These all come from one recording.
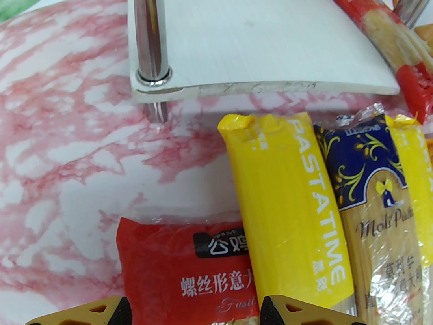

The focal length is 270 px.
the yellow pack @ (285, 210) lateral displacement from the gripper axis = 6.8 cm to the right
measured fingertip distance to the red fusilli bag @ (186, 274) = 8.2 cm
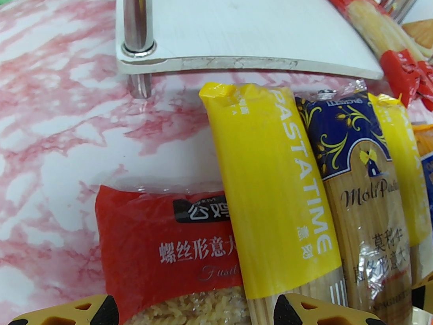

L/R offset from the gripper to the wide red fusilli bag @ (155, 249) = 1.7 cm to the left
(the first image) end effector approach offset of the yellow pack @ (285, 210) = 7.6 cm
